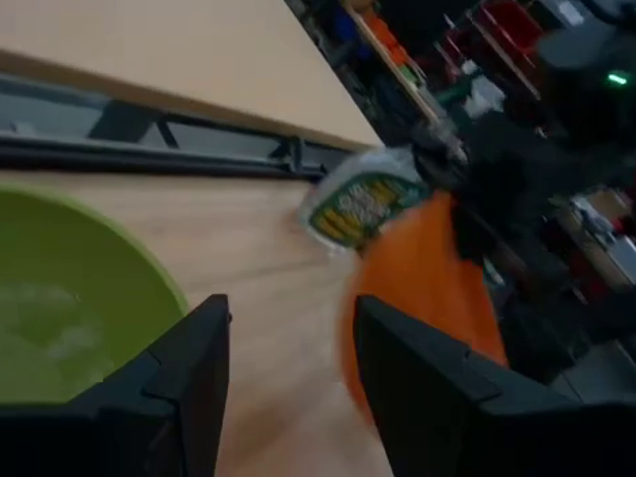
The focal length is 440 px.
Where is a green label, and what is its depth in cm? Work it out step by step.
Location: (377, 194)
Endpoints: (325, 237), (399, 178)
Apparent size = sqrt((399 - 325)**2 + (237 - 178)**2) = 95 px
True size ~ 12.6 cm
Distance = focal length * true size / apparent size = 440 * 12.6 / 95 = 58.4 cm
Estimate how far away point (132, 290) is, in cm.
28.3
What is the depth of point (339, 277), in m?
0.605
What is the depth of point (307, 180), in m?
0.702
